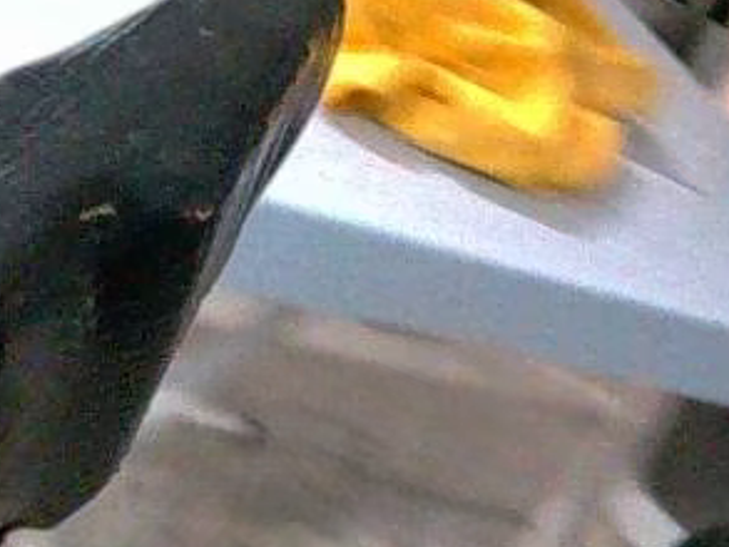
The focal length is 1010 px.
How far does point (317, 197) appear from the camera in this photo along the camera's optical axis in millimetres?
346

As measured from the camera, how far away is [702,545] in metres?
0.055

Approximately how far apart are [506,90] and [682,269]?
11.4cm

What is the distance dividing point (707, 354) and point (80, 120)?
388 mm

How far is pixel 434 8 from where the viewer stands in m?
0.420

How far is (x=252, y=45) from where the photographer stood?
7.8cm

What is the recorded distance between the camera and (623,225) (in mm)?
452

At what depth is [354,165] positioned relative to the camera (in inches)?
14.93

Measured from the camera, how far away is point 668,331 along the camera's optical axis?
404mm

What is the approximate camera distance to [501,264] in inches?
14.47

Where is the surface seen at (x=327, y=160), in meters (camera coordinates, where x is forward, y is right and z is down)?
(0.372, -0.013, -0.042)

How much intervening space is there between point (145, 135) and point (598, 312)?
0.340m

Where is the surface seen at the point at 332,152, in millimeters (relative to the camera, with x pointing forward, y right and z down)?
(380, -12, -45)

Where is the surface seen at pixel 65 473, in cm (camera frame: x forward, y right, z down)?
(7.5, -2.0, 1.3)

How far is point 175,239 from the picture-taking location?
6.6cm

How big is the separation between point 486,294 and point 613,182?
0.504 feet
